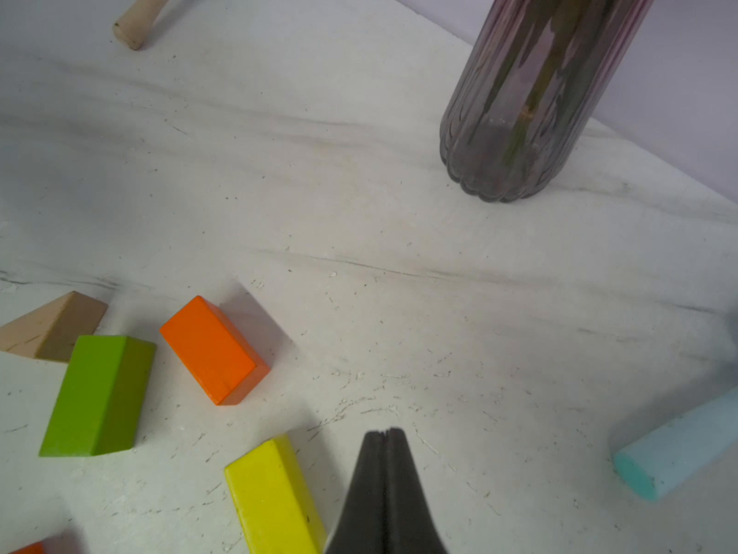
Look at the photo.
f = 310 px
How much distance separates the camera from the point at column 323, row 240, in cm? Approx. 25 cm.
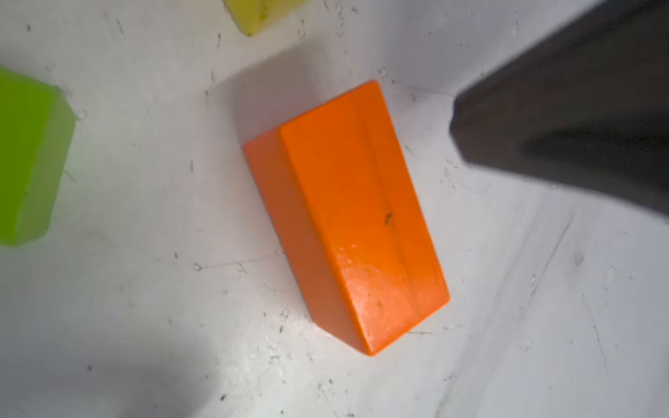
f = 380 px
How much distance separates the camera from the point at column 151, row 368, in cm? Approx. 10 cm.
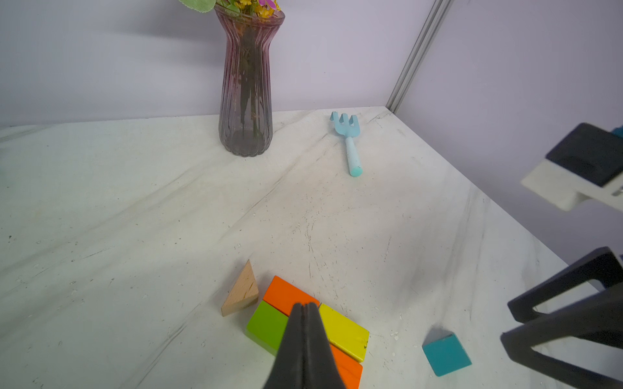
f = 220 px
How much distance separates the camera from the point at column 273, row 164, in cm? Approx. 43 cm.
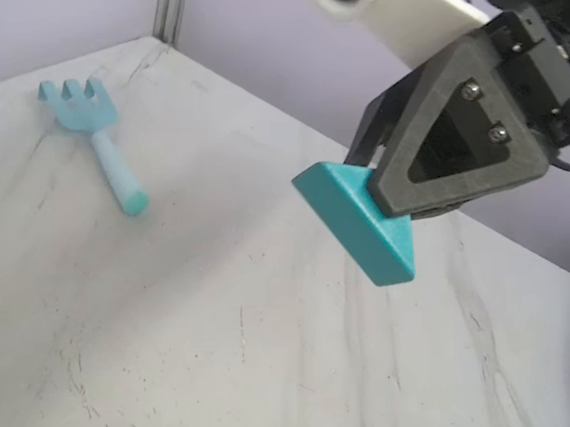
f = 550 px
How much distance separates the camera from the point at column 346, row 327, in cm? Approx. 51 cm.
